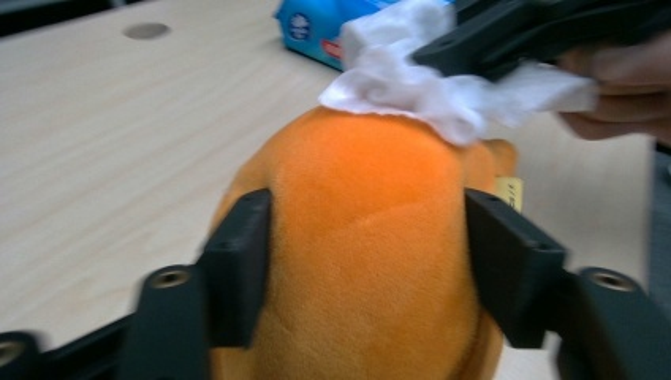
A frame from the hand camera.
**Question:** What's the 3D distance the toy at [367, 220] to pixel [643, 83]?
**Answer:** Just about 5 in.

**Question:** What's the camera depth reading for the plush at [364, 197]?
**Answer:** Depth: 3 in.

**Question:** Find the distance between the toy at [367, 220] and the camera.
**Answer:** Around 3 in.

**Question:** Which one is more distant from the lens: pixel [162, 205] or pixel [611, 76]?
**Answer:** Pixel [162, 205] lies farther out.

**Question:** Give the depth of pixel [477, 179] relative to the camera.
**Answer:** Its depth is about 4 in.

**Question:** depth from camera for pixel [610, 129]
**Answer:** I'd estimate 7 in.

